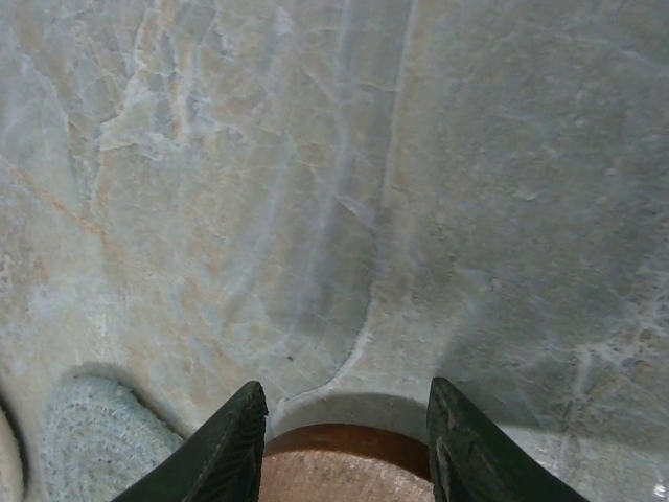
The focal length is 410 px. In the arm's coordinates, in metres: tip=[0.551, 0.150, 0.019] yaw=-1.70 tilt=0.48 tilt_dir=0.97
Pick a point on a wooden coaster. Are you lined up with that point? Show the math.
Wooden coaster: pixel (332, 462)
Spot straight below the gripper: (364, 379)
Gap right in the picture ≈ -0.004 m
Gap up in the picture ≈ -0.020 m
Picture right, in the arm's axes = (cos(yaw), sin(yaw)) = (cos(-1.70), sin(-1.70)) = (-0.129, -0.992)
Picture up, in the arm's axes = (-sin(yaw), cos(yaw)) = (0.992, -0.129)
Move = gap right × picture right + gap up × picture up = -0.004 × (-0.129, -0.992) + (-0.020) × (0.992, -0.129) = (-0.019, 0.007) m
New position = tip + move = (0.551, 0.150) + (-0.019, 0.007) = (0.532, 0.157) m
Length of the move = √((-0.019)² + 0.007²) = 0.02025 m
Lined up (within 0.02 m)? 0.02025 ≥ 0.02, so no
